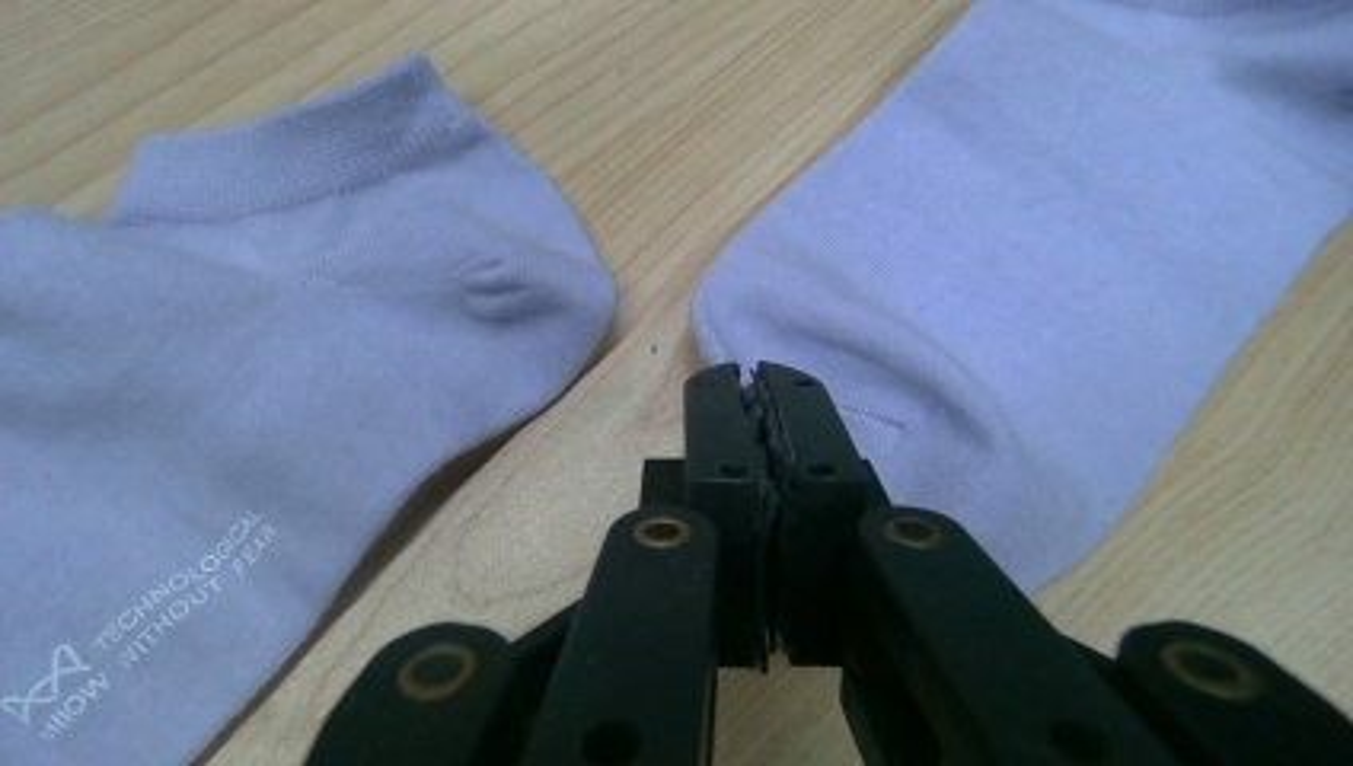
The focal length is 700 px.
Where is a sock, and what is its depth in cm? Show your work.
Location: (1016, 266)
Opposite edges: (901, 88), (1240, 342)
Apparent span = √((1240 - 901)² + (342 - 88)²) = 424 px
True span ≈ 8.1 cm
Distance = focal length × true span / apparent span = 700 × 8.1 / 424 = 13.4 cm
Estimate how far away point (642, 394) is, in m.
0.12
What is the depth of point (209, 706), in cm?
10.6
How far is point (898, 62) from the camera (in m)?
0.15
